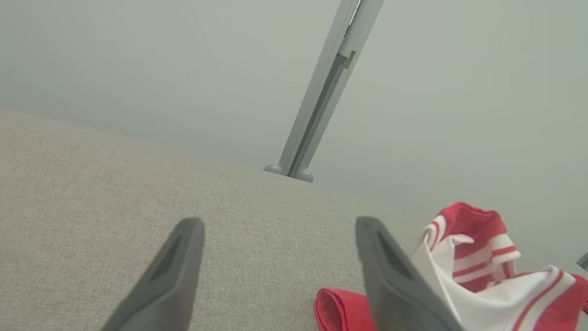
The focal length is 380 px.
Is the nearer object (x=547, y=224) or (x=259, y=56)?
(x=259, y=56)

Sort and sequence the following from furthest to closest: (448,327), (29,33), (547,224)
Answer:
(547,224) > (29,33) > (448,327)

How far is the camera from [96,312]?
0.208m

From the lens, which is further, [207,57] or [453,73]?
[453,73]

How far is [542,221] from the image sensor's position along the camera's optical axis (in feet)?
3.329

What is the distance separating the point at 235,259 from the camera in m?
0.287

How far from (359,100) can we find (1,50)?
63.5 centimetres

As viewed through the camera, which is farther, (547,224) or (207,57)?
(547,224)

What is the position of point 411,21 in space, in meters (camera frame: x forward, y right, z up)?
(0.737, 0.220, 0.268)

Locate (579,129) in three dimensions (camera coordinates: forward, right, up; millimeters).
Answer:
(897, 671, 85)

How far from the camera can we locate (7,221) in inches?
9.59

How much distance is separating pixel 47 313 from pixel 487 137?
902 mm

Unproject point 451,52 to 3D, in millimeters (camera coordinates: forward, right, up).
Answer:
(775, 313, 222)

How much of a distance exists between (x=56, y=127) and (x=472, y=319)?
1.361ft

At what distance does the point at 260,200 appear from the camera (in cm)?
39.0

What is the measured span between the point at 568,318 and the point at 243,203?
0.269 meters

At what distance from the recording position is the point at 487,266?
22.6 cm

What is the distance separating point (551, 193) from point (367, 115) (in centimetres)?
56.7

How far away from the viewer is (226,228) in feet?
1.051

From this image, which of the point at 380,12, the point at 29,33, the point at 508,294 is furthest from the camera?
the point at 380,12

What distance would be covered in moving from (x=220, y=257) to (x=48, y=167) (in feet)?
0.558

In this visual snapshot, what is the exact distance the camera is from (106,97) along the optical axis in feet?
2.226

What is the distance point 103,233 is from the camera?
0.265 metres
